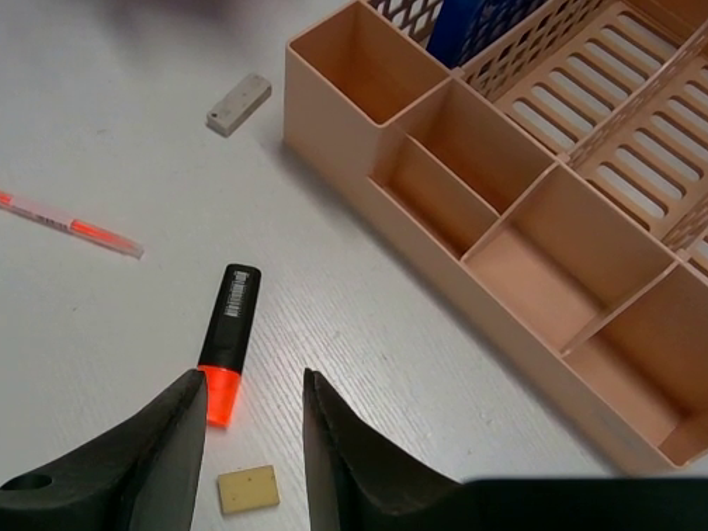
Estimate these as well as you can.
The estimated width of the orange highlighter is 2.5 cm.
